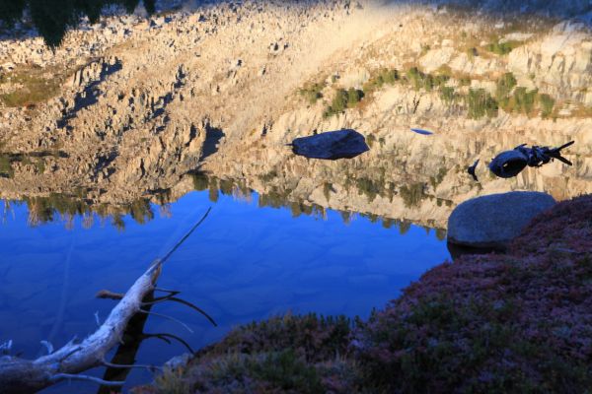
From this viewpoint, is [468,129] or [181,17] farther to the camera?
[181,17]

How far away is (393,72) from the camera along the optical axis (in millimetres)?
38625

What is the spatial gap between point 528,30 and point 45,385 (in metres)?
48.5

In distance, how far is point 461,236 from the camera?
52.1 ft

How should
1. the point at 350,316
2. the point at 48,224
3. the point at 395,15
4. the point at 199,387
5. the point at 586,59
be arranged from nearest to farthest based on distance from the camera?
the point at 199,387 < the point at 350,316 < the point at 48,224 < the point at 586,59 < the point at 395,15

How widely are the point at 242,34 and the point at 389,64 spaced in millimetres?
12904

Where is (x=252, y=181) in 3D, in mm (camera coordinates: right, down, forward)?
(-1676, -584, 22078)

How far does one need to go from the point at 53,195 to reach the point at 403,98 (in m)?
20.8

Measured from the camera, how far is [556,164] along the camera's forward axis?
23.1 metres

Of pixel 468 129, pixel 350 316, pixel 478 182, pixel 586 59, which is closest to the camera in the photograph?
pixel 350 316

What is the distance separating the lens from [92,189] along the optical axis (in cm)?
2097

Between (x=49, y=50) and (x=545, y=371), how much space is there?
4146 cm

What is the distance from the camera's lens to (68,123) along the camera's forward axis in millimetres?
30047

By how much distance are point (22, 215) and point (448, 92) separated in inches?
999

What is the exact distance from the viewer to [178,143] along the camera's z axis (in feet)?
88.5

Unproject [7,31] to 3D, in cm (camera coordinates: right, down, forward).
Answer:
(-2119, -1221, 4247)

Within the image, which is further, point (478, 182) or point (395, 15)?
point (395, 15)

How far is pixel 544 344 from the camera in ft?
24.9

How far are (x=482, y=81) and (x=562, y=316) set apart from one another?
32.1 m

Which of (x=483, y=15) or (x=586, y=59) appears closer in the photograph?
(x=586, y=59)

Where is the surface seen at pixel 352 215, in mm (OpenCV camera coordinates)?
(1798, 578, 18328)

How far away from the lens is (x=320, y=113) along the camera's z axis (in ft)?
104

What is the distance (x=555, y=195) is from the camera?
19.9m
